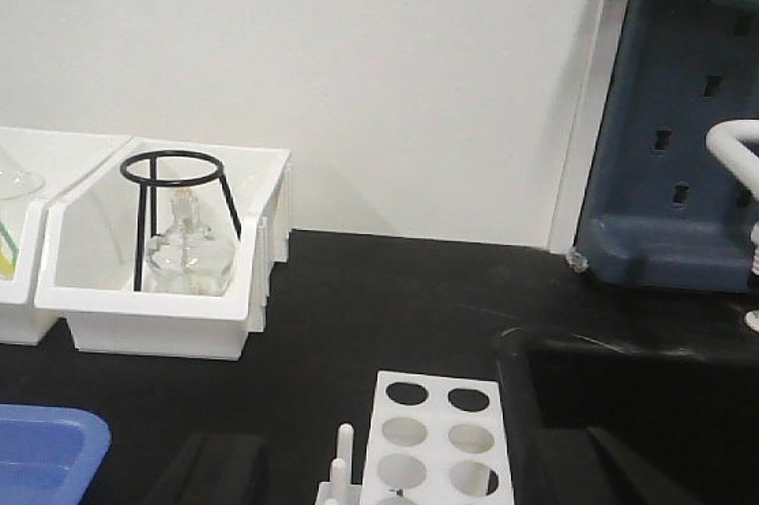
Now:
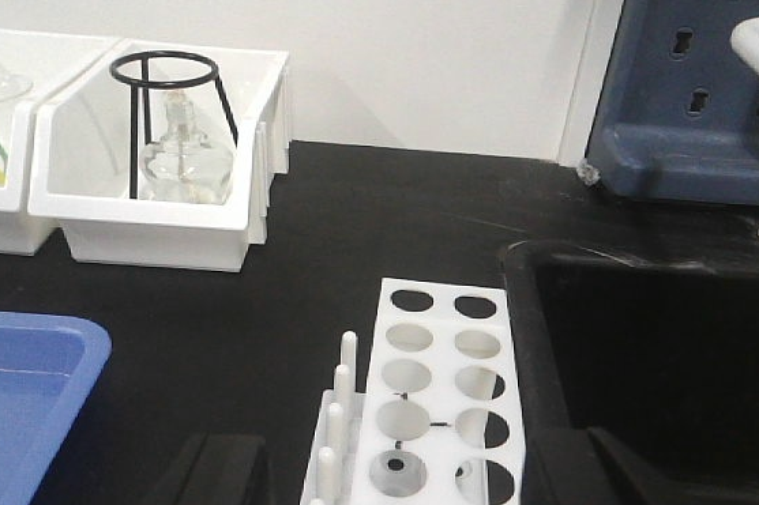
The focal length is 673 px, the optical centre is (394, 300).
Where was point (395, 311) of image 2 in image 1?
[391, 404]
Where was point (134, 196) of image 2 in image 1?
[138, 288]
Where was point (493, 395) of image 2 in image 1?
[488, 491]
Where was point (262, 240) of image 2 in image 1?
[261, 328]
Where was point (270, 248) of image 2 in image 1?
[269, 336]
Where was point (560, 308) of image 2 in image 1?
[554, 394]
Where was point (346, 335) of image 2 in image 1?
[343, 427]
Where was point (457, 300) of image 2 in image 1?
[450, 392]
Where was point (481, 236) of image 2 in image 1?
[475, 323]
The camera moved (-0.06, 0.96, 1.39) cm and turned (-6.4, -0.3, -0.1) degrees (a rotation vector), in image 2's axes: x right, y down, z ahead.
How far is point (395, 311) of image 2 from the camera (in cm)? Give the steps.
In image 1: (391, 404)
Lens distortion: small
With the camera's turn undone = (391, 404) rotated by (6.4, 0.3, 0.1) degrees = (394, 328)
Shift in y = 328 - 311 = 17 px
Pixels from centre = 328 - 300 = 28 px
Depth = (focal length * move down - pixels from centre * move ahead) / shift = (673 * 0.96 - 28 * 1.39) / 17 = (646.08 - 38.92) / 17 = 607.16 / 17 = 35.7 cm
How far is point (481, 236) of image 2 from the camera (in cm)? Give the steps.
In image 1: (475, 323)
Lens distortion: small
With the camera's turn undone = (475, 323) rotated by (6.4, 0.3, 0.1) degrees = (479, 248)
Shift in y = 248 - 236 = 12 px
Pixels from centre = 248 - 300 = -52 px
Depth = (focal length * move down - pixels from centre * move ahead) / shift = (673 * 0.96 - (-52) * 1.39) / 12 = (646.08 - (-72.28)) / 12 = 718.36 / 12 = 59.9 cm
